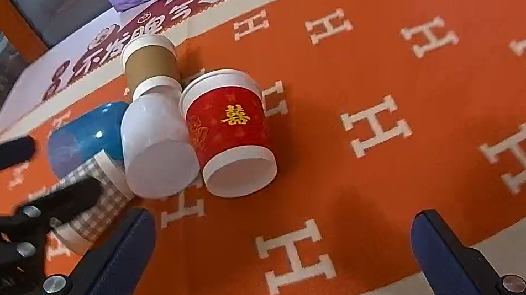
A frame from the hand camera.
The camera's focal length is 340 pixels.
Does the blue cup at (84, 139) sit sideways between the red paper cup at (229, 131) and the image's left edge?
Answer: yes
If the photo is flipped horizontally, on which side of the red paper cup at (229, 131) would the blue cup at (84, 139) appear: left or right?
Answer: right
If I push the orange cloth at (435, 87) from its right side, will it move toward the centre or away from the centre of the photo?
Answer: toward the centre
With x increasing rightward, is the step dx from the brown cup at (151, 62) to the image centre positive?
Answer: yes
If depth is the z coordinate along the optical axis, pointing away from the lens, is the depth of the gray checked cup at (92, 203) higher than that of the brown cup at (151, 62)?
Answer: no
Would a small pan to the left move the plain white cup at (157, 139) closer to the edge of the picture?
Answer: no
